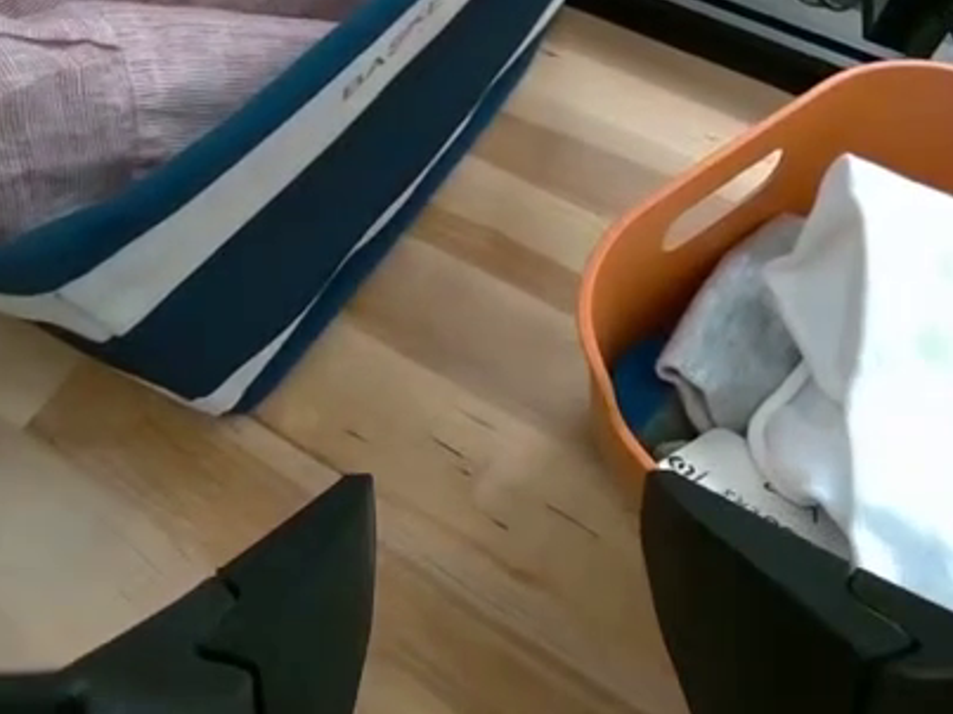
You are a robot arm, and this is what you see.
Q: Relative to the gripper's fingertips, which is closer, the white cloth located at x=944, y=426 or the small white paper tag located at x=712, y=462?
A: small white paper tag
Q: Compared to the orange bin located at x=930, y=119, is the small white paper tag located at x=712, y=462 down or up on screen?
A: down
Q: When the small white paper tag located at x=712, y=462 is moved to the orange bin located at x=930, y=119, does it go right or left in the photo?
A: right
